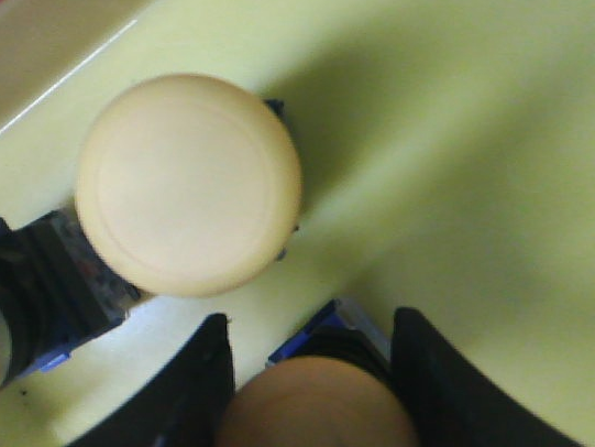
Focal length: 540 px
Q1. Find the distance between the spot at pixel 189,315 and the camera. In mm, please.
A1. 173 millimeters

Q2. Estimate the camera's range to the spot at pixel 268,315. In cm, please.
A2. 17.1 centimeters

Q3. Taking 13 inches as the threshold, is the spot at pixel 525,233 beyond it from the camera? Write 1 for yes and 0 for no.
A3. 0

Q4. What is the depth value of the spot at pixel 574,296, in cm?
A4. 16.5 centimeters

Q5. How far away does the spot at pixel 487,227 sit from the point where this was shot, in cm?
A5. 16.4 centimeters

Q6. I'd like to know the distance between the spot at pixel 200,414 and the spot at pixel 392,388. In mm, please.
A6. 44 millimeters

